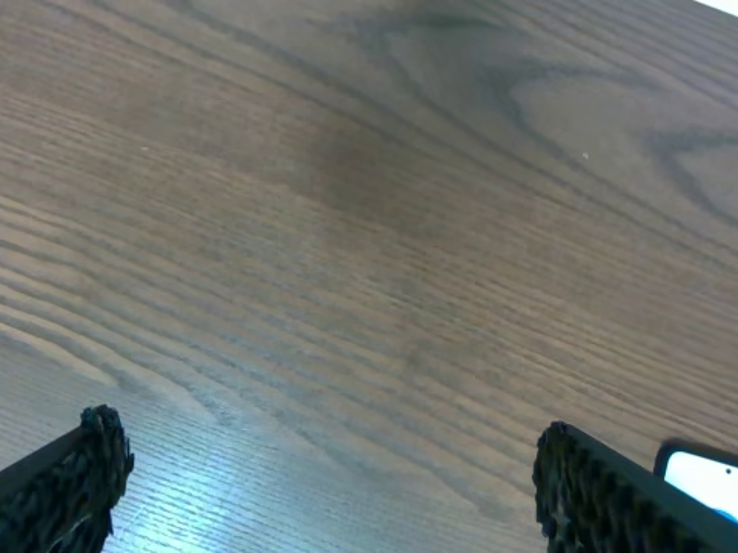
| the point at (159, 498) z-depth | 27.1 centimetres. |
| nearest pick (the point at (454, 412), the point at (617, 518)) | The point at (617, 518). |
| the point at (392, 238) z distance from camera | 30.0 centimetres. |
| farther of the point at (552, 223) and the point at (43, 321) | The point at (552, 223). |
